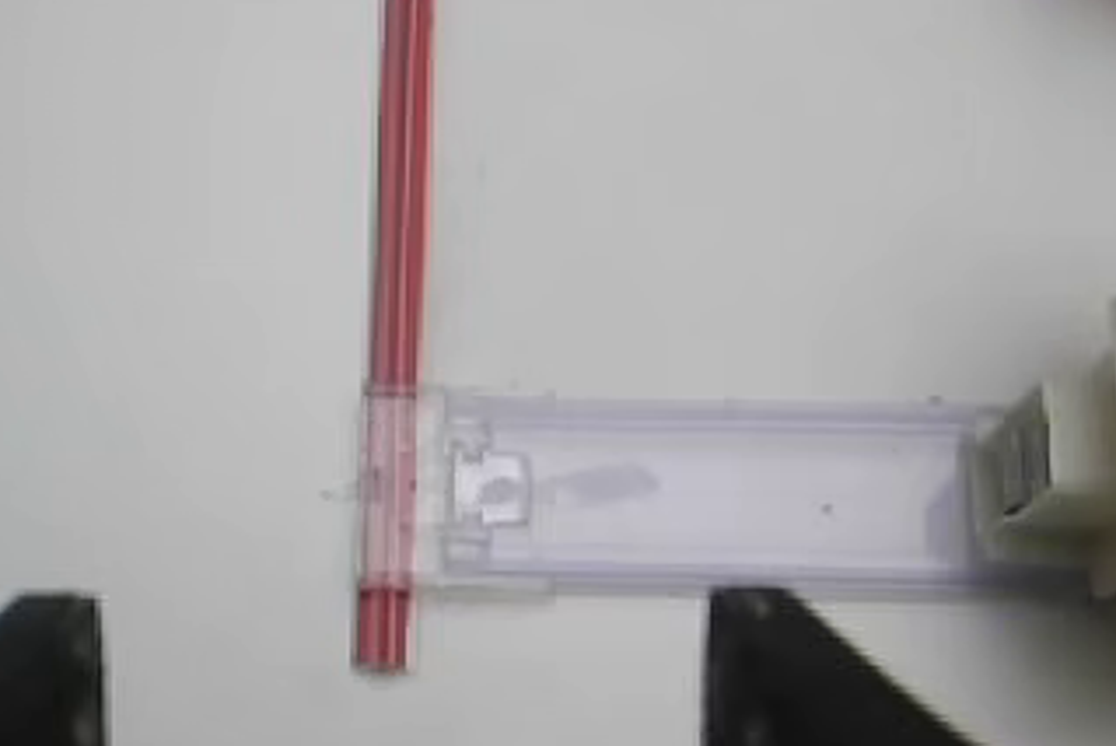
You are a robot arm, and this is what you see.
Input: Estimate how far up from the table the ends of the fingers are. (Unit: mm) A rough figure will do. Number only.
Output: 193
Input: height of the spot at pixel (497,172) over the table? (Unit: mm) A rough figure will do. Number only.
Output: 0
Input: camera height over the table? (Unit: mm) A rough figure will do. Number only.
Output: 316
